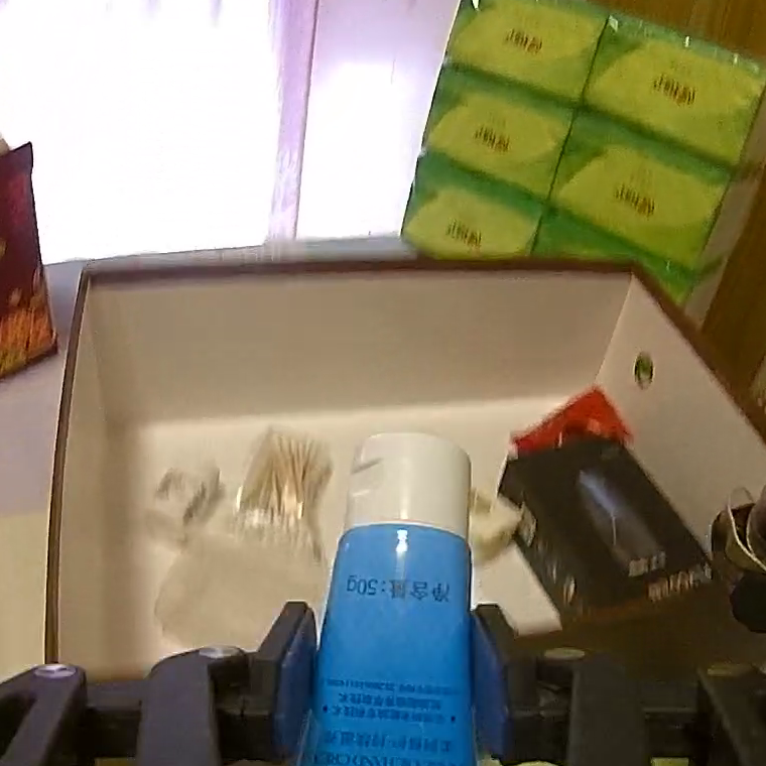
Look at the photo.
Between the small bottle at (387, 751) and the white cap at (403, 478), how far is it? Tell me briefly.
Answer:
Approximately 0.057 m.
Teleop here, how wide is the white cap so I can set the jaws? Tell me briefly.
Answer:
0.026 m
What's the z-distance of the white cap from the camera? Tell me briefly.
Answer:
0.158 m, roughly.
